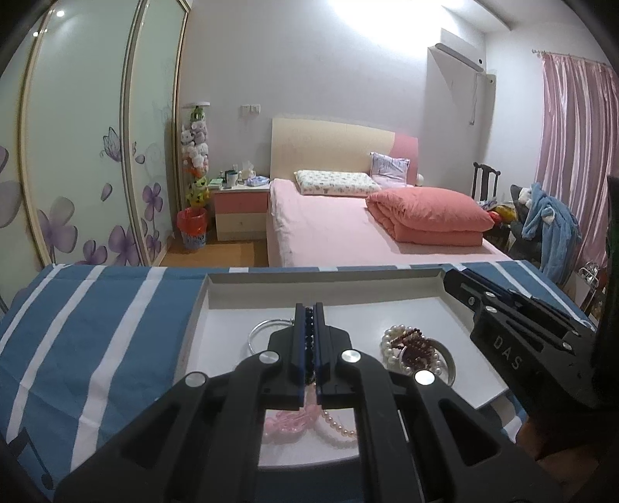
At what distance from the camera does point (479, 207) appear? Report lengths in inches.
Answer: roughly 45.2 in
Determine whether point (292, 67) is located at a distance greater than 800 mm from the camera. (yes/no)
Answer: yes
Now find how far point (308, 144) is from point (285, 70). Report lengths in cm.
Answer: roughly 73.5 cm
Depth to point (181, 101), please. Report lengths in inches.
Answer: roughly 61.2 in
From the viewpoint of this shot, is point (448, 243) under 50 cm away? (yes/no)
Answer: no
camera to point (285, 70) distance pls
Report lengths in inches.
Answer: roughly 63.6 in
